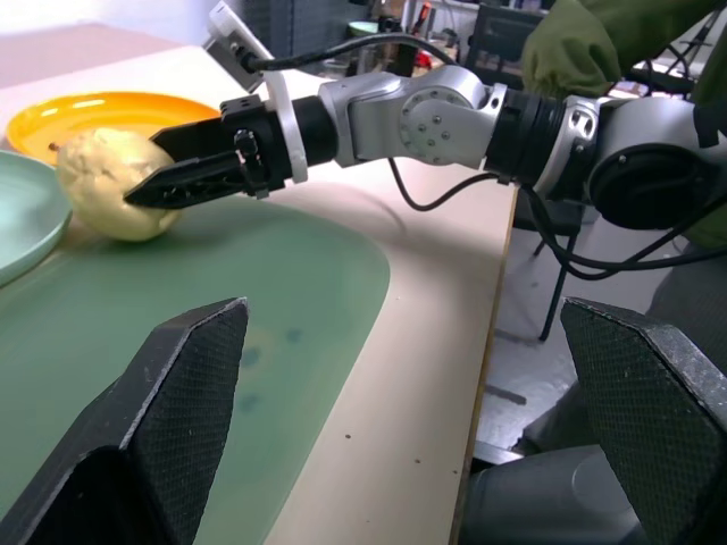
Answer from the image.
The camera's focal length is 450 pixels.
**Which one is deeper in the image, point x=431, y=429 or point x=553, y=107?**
point x=553, y=107

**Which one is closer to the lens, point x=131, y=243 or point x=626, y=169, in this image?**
point x=626, y=169

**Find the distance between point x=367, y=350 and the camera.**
10.8 inches

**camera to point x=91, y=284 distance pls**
11.0 inches

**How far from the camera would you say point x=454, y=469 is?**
8.8 inches

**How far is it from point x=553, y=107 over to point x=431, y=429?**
8.6 inches

